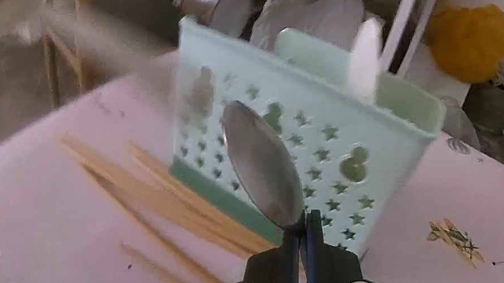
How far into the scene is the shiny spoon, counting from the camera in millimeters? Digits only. 107
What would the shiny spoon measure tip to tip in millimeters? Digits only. 44
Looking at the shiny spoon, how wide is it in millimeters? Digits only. 19
